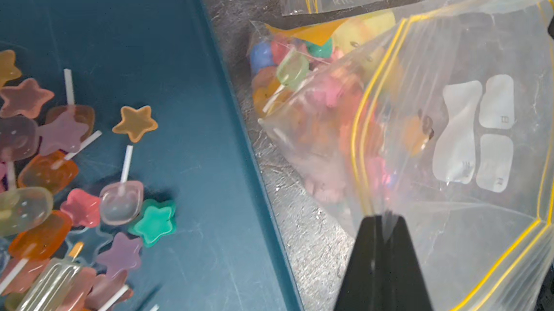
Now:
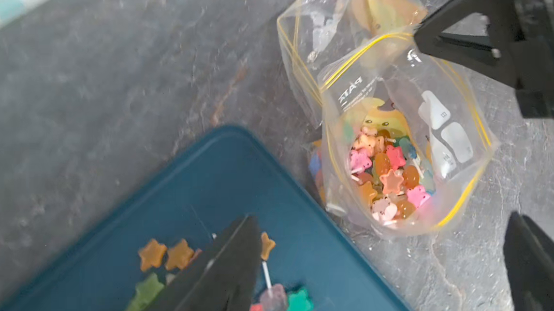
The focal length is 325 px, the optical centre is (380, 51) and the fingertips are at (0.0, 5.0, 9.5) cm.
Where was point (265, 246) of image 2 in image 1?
[140, 124]
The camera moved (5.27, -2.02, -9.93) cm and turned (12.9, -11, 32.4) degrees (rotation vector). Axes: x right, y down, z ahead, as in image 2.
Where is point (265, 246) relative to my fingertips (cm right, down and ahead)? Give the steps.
Same point in image 1: (140, 124)
Lens distortion: small, but non-square pixels can throw off triangulation
Depth ~ 29.9 cm
Right of the camera ~ -10.6 cm
Down from the camera ~ 16.8 cm
Offset = (right, down, depth) - fingertips = (-10.6, 16.8, 29.9) - (0.0, 5.0, 9.5) = (-10.6, 11.8, 20.4) cm
Would the fingertips close on that exact spot? no
